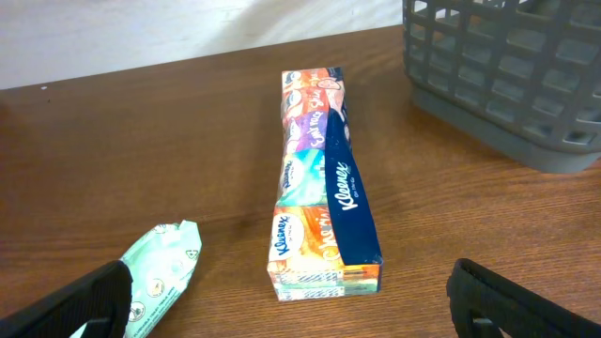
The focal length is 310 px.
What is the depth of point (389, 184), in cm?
30.0
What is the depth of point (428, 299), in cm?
21.8
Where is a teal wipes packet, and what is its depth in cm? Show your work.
Location: (160, 258)
Edges: (126, 251), (179, 296)
Size in pixels = sqrt((179 - 126)**2 + (296 - 251)**2) = 70 px
Real size ~ 5.3 cm
Distance = focal length * real size / size in pixels = 310 * 5.3 / 70 = 23.5 cm
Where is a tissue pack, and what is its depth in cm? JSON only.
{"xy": [324, 264], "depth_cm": 19.4}
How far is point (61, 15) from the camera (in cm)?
52.0
